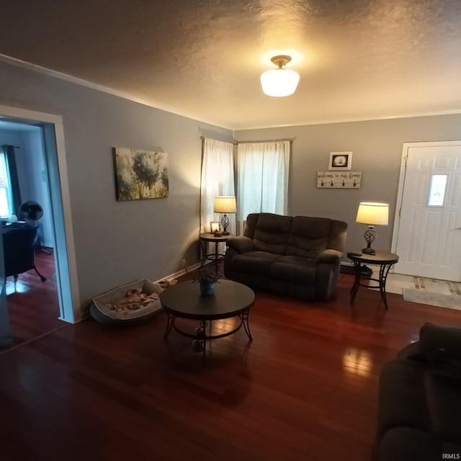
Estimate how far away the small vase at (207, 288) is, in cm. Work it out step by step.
Edge pixels: (200, 288), (215, 288)
Real span ≈ 14.2 cm
Apparent span = 215 - 200 = 15 px
Focal length ≈ 290 px
Distance from the camera = focal length · real span / apparent span = 290 · 14.2 / 15 = 274.5 cm
